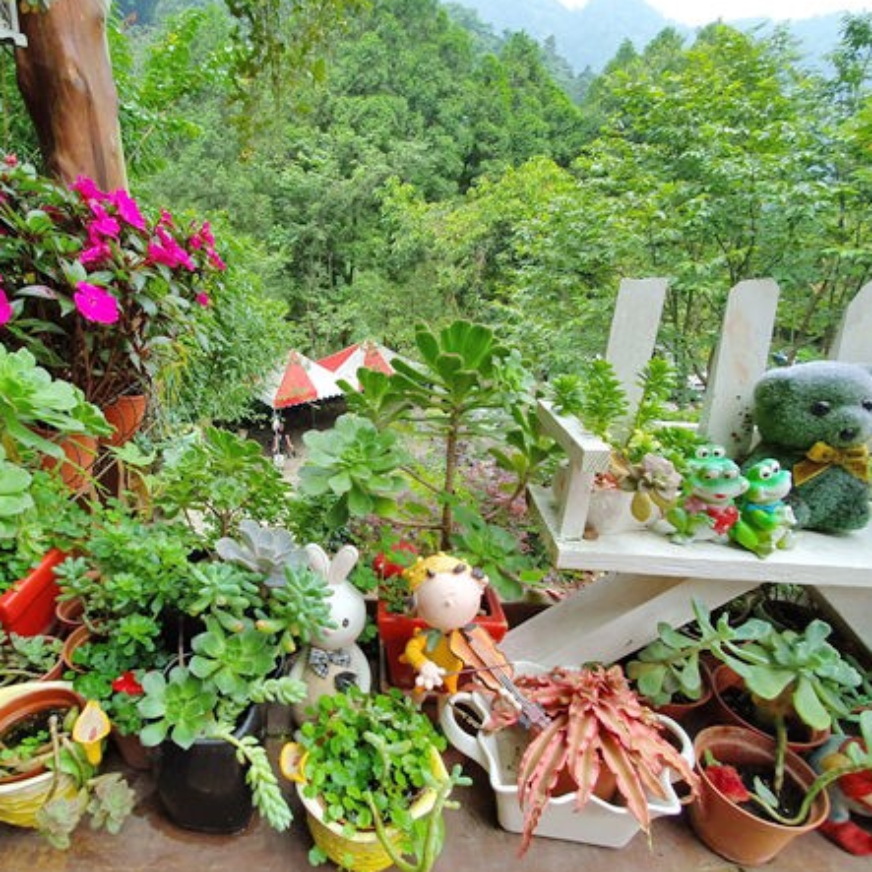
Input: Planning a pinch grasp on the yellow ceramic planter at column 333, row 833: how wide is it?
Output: around 11.0 cm
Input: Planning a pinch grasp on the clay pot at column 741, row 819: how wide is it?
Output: around 11.5 cm
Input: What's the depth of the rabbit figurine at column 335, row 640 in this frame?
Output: around 58.4 cm
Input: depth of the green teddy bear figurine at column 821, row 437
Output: around 59.5 cm
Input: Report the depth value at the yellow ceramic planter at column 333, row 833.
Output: around 48.4 cm
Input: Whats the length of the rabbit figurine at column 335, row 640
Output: around 15.9 cm
